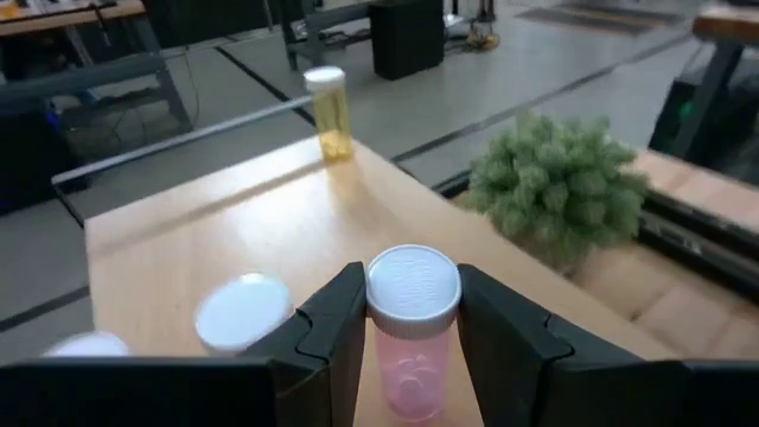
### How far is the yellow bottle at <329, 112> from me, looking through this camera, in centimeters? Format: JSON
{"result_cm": 26.5}

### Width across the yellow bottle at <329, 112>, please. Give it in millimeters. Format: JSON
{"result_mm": 23}

